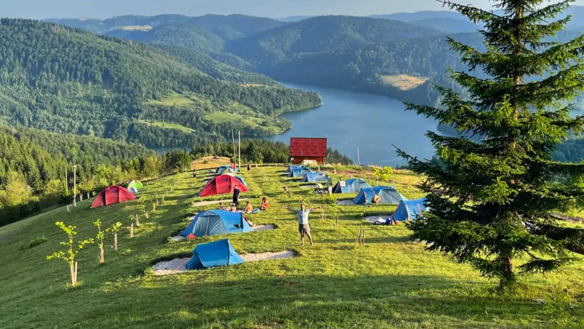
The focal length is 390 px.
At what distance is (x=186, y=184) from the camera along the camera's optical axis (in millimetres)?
40375

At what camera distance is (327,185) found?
34.6 m

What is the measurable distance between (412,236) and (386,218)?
14.1 metres

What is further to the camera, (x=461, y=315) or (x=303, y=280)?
(x=303, y=280)

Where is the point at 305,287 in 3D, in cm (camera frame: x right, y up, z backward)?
(37, -344, -1106)

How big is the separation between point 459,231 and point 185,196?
27.4 metres

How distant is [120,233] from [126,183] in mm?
26100

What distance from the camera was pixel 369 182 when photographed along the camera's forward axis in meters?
36.4

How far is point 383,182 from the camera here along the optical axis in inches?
1471

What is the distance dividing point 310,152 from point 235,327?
53.8 m

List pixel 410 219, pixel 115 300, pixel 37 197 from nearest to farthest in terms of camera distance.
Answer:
1. pixel 115 300
2. pixel 410 219
3. pixel 37 197

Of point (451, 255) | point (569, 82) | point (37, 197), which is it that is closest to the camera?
point (569, 82)

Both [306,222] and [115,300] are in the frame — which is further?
[306,222]

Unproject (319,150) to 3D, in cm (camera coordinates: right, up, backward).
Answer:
(422, 224, -6116)

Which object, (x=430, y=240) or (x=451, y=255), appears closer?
(x=430, y=240)

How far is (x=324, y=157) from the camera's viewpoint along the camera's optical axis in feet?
203

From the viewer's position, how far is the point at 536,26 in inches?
341

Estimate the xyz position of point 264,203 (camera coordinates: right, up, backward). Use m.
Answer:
(-1.72, -2.47, -24.95)

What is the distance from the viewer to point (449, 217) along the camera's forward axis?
362 inches

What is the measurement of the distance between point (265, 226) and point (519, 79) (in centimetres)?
1450

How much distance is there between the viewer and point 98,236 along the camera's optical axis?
638 inches

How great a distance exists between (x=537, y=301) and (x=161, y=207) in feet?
81.9

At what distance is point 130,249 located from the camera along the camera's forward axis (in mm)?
18453
